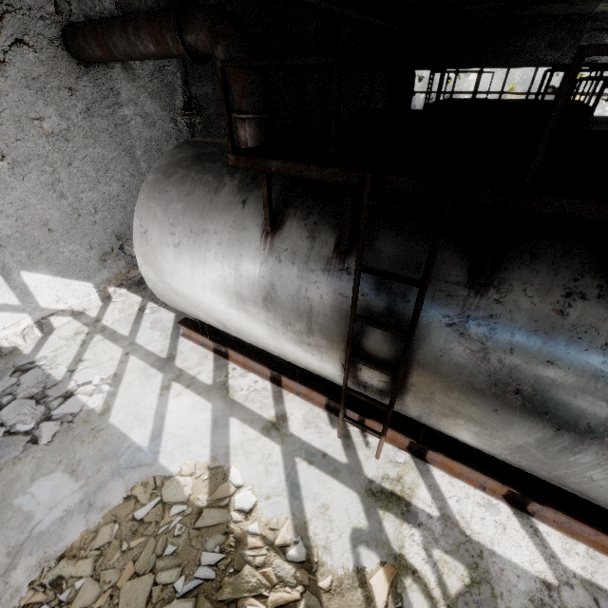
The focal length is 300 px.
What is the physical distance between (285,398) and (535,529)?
3.81 meters

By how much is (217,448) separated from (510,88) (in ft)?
96.2

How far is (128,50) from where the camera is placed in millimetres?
5047

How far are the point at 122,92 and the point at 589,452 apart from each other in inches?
385

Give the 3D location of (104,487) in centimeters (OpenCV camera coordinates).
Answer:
(-281, 259, 428)

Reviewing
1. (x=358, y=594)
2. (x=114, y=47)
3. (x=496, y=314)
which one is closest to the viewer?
(x=496, y=314)

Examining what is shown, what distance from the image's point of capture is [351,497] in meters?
4.16

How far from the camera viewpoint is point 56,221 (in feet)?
21.2

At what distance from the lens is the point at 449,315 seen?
295 cm

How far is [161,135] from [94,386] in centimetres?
622

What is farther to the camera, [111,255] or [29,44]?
[111,255]

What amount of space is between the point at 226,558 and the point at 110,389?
12.3ft

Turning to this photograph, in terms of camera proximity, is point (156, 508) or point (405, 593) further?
point (156, 508)

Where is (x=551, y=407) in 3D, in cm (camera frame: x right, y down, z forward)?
(219, 91, 269)

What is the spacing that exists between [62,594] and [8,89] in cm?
759

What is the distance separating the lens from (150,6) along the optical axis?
22.0 ft

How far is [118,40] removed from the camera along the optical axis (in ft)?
16.4

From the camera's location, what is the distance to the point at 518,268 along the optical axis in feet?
8.95

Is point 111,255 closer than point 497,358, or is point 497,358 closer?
point 497,358

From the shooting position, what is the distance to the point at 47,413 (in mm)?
5219

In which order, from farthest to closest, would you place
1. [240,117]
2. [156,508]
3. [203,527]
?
[240,117]
[156,508]
[203,527]

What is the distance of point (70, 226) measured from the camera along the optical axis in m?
6.70

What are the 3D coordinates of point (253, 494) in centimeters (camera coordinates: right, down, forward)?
(-70, 262, 418)
